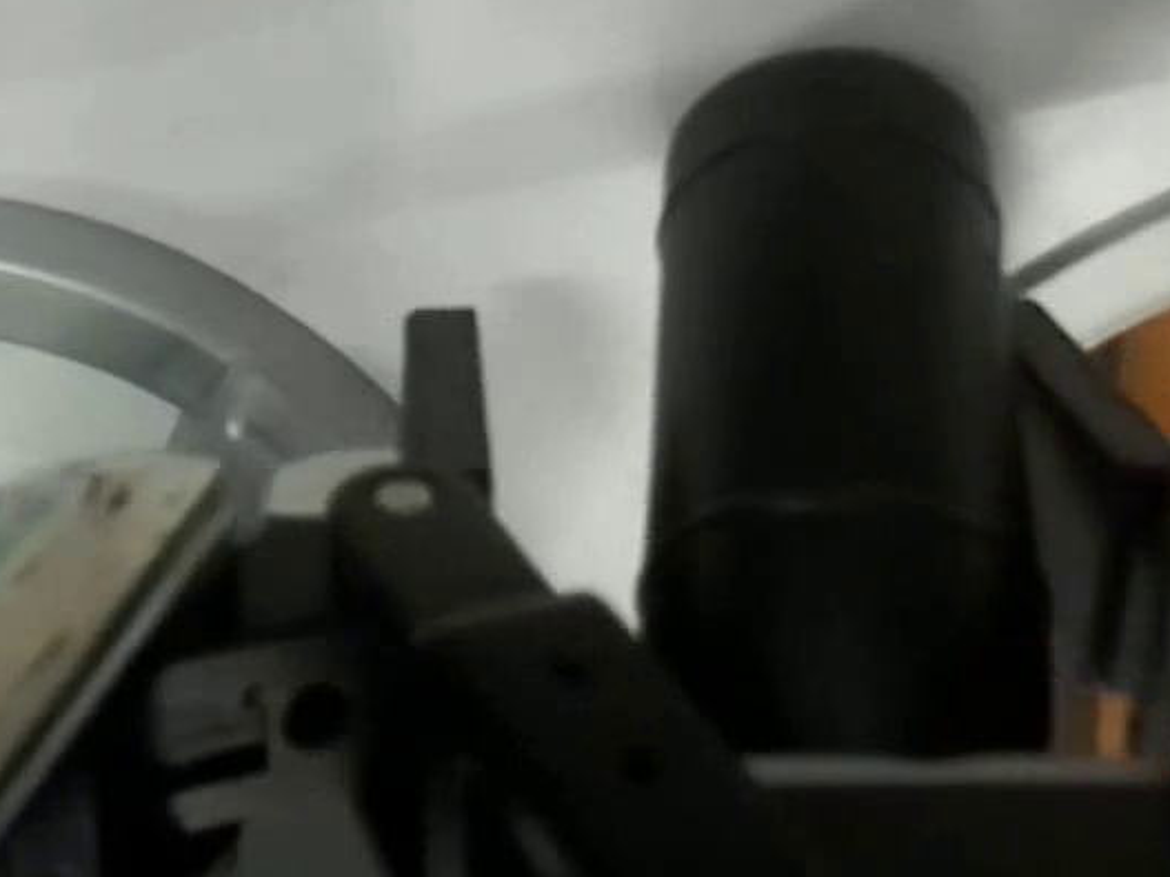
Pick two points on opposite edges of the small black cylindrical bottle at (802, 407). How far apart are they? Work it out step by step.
Real span ≈ 3.2 cm
Edges: (653, 418), (1012, 392)
Apparent span = sqrt((1012 - 653)^2 + (418 - 392)^2) = 360 px
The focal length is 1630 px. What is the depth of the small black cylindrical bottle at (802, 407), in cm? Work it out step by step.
Distance = focal length * real span / apparent span = 1630 * 3.2 / 360 = 14.5 cm
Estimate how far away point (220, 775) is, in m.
0.117
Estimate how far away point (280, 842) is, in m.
0.119
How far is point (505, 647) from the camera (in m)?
0.101
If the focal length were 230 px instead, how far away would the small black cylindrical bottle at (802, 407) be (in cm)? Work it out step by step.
Distance = focal length * real span / apparent span = 230 * 3.2 / 360 = 2.0 cm
